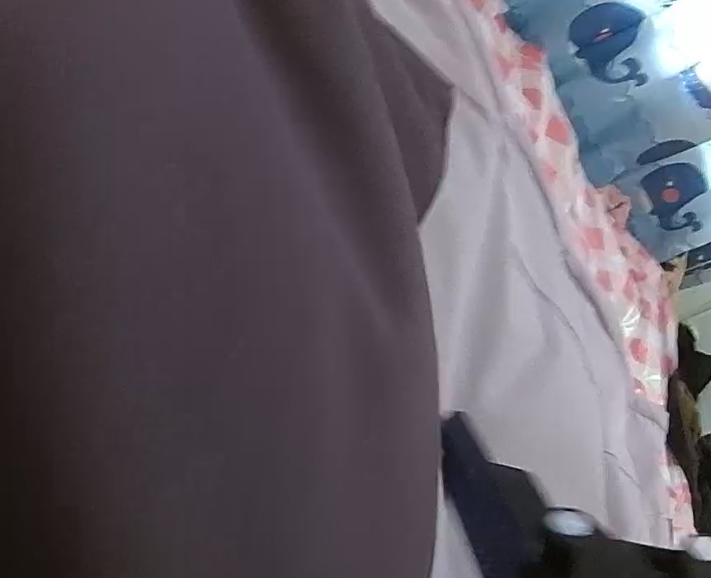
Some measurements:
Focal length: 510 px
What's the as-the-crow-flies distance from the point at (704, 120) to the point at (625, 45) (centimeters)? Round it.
Approx. 34 cm

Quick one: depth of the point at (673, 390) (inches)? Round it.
Approx. 45 in

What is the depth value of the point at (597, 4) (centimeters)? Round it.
Approx. 99 cm

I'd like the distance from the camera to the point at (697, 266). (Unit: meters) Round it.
Approx. 1.54 m

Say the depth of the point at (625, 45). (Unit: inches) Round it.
Approx. 42 in

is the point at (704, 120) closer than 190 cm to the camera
Yep

